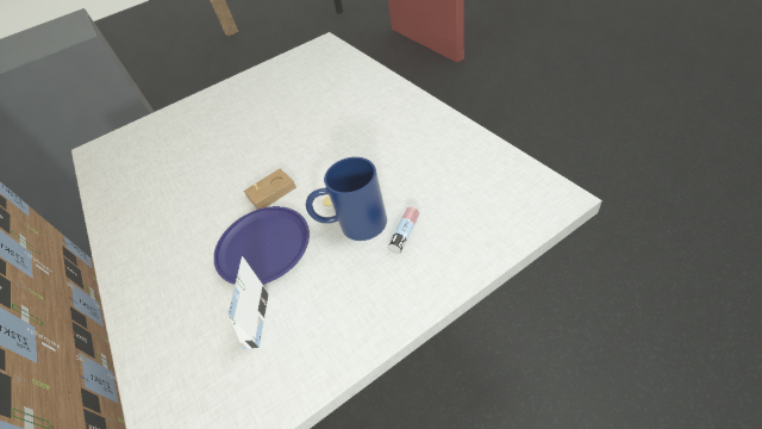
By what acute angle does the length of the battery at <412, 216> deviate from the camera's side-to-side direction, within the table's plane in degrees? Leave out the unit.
66

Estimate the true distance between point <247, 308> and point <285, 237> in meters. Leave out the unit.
0.150

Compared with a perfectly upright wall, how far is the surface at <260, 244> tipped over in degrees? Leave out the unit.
90

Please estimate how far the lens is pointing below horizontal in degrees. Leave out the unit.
48

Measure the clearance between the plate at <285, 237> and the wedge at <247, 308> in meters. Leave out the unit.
0.009

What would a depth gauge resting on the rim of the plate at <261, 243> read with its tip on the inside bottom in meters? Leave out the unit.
0.008

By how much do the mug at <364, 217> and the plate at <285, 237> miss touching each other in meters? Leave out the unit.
0.025

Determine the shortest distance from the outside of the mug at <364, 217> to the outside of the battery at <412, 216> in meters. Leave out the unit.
0.022

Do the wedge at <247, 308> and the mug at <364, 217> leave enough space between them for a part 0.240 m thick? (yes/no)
No.

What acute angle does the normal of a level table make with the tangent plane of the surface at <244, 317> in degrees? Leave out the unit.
0

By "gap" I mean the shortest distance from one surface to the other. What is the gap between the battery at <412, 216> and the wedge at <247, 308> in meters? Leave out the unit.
0.173

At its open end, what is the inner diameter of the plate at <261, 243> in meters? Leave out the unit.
0.137

